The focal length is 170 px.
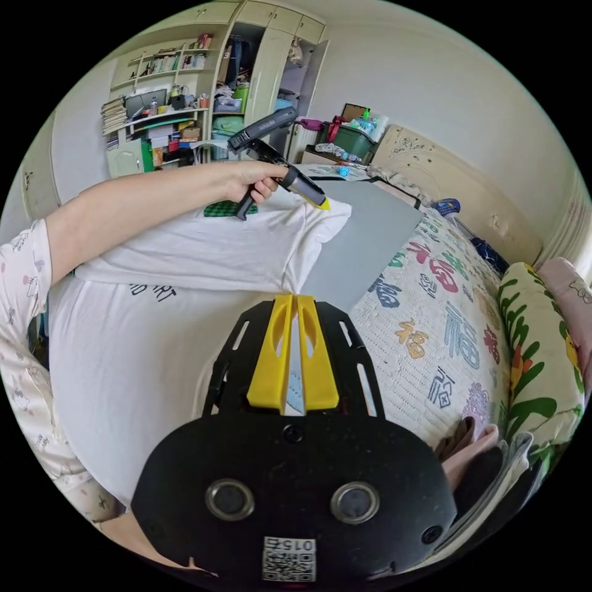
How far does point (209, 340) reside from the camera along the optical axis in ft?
0.664

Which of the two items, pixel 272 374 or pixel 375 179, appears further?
pixel 375 179

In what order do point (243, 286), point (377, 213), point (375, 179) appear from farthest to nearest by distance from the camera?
point (375, 179), point (377, 213), point (243, 286)

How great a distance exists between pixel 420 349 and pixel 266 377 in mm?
325

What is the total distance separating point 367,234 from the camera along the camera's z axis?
47.8 centimetres

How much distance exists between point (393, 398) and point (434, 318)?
23.4 cm

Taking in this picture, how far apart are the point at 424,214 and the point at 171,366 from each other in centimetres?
152.9

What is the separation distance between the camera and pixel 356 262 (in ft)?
1.230

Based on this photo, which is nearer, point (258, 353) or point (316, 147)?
point (258, 353)

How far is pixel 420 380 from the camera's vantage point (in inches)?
9.21

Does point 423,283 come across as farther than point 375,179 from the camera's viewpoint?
No

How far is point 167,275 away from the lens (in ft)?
0.788

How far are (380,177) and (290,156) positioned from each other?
1394mm

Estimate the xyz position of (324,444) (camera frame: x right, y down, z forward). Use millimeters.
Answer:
(8, 43, 41)

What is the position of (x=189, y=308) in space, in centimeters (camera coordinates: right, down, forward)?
(-15.2, 1.2, 22.0)

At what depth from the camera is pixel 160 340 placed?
18.6 centimetres

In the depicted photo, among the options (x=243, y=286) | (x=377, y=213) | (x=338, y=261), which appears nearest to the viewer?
(x=243, y=286)

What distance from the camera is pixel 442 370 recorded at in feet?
0.820

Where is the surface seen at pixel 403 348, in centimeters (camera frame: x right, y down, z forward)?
(18.9, 8.6, 26.5)

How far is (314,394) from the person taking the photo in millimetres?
61

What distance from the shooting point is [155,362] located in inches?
6.63

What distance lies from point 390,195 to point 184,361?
140.2 centimetres

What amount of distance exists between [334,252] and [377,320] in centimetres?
17.8
